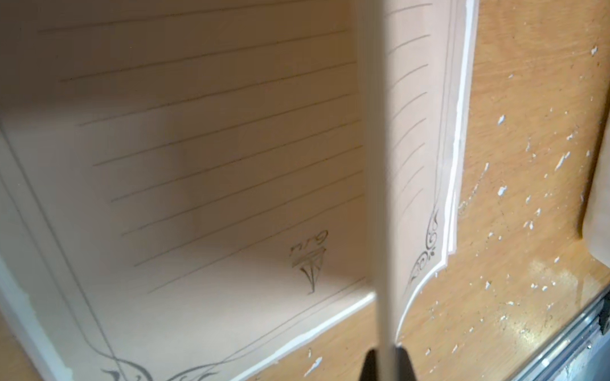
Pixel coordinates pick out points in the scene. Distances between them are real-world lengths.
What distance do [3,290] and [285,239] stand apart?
0.277 feet

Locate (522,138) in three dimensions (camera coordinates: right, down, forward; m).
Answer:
(0.142, -0.031, 0.227)

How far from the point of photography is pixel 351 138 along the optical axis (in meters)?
0.161

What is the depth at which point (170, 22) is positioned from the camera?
0.376ft

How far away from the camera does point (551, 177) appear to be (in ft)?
0.872

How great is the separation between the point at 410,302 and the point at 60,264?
174 millimetres

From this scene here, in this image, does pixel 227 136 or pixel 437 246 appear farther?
pixel 437 246

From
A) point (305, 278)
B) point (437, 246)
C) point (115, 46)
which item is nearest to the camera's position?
point (115, 46)

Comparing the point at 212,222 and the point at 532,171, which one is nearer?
the point at 212,222

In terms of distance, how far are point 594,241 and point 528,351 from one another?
0.136 metres

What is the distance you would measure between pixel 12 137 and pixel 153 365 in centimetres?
9.1

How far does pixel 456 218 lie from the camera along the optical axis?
0.220 m

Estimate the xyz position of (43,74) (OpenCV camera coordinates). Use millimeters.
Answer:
(-64, -28, 109)

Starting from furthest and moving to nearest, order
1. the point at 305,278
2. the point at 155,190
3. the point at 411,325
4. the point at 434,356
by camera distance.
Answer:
1. the point at 434,356
2. the point at 411,325
3. the point at 305,278
4. the point at 155,190

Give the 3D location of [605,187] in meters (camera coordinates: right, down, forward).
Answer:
(0.256, -0.001, 0.286)

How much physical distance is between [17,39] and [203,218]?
0.069 metres

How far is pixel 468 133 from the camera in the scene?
0.653 feet

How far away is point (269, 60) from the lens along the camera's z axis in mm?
131

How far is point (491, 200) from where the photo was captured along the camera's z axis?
0.777ft

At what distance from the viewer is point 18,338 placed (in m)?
0.135

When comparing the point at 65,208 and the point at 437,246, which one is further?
the point at 437,246

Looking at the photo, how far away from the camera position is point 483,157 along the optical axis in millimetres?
215

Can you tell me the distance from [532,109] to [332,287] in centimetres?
16.2
